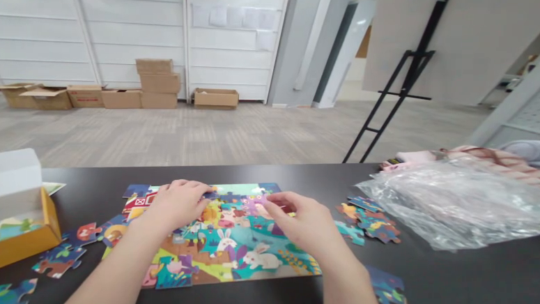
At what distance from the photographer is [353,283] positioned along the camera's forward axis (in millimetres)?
240

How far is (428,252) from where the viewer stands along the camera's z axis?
1.345 ft

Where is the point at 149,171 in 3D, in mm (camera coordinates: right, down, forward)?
(-827, 178, 1349)

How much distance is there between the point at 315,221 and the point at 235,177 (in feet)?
4.44

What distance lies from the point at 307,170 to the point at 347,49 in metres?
2.49

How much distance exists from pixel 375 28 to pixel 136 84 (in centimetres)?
242.9

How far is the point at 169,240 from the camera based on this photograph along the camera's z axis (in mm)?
309

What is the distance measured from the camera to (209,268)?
288 millimetres

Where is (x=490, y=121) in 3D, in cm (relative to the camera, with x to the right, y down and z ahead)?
(83.9, -16.0, 106.8)

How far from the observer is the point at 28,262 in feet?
0.76

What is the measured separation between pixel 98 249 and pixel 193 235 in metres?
0.14

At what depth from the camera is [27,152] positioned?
1.157 ft

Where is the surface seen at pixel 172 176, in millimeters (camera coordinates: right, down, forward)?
(-688, 231, 1430)

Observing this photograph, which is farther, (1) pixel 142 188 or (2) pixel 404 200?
(2) pixel 404 200

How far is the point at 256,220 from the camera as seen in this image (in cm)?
38.9

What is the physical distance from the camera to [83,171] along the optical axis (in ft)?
4.05

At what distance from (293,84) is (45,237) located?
3145 millimetres

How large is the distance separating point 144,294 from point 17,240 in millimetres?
187

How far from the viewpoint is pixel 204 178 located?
61.46 inches

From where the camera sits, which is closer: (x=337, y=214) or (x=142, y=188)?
(x=142, y=188)
